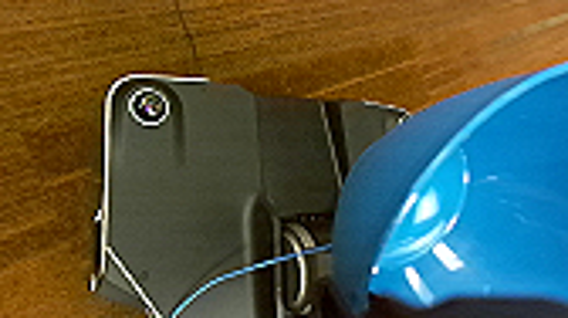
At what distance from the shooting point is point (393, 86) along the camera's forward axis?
105.5cm

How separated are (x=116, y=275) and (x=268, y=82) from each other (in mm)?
645

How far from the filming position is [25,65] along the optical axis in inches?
25.55

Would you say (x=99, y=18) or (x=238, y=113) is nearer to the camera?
(x=238, y=113)

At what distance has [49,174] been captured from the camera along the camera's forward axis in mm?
645

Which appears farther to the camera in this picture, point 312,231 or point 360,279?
point 312,231

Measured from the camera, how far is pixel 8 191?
2.016 feet

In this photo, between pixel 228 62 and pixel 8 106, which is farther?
pixel 228 62

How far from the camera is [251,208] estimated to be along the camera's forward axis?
0.480 metres

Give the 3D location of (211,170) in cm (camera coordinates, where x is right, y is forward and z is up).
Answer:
(-11.2, 47.5, -1.8)

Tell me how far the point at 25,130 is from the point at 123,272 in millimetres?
459

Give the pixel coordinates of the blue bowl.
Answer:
[478,204]

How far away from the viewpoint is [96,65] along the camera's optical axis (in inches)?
27.79

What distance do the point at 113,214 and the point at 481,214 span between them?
16.29 inches

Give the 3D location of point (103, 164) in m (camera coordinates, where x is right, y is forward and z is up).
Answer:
(-0.247, 0.418, -0.007)

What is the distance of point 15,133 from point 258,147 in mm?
524

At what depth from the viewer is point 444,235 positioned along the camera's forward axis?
19.0 centimetres

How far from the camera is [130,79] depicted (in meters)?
0.452
